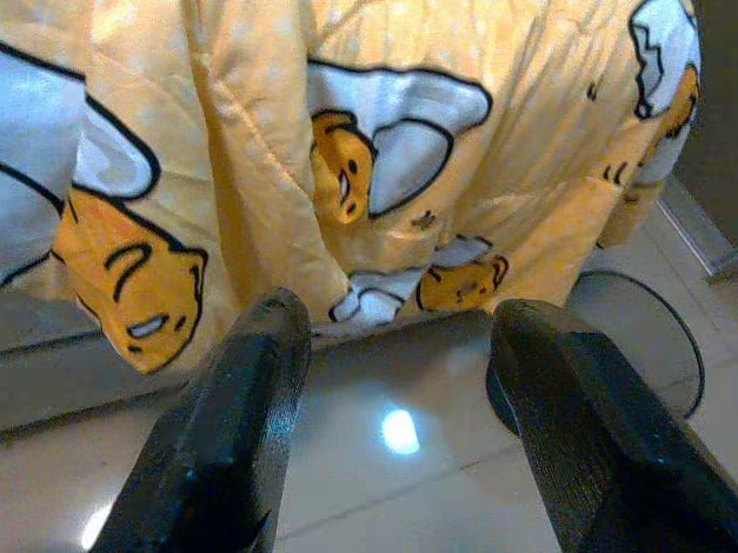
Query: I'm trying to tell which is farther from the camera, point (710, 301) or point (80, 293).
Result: Point (710, 301) is further.
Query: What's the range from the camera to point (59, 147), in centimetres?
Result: It's 29.8 centimeters away.
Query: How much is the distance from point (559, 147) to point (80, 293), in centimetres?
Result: My estimate is 44.6 centimeters.
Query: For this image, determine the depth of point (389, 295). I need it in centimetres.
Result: That's 51.6 centimeters.
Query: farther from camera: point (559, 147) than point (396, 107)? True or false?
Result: True
